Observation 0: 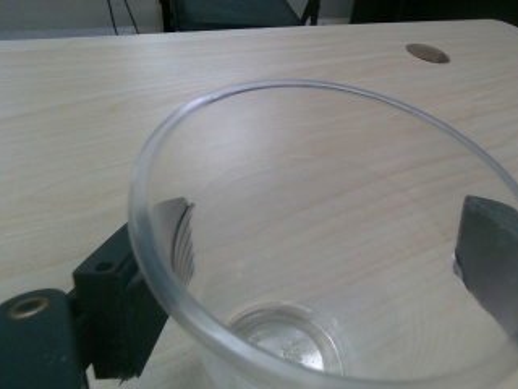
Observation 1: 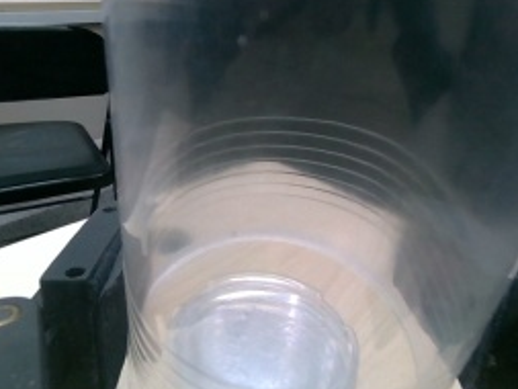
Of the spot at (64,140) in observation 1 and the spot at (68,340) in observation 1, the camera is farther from the spot at (64,140) in observation 1.
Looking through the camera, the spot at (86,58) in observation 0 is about 0.27 m away.
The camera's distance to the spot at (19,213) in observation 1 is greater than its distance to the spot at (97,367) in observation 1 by 1.39 m.
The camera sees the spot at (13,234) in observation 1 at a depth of 1.38 m.
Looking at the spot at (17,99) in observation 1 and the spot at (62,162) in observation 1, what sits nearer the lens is the spot at (17,99) in observation 1.
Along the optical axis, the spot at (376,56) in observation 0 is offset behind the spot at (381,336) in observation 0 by 0.20 m.
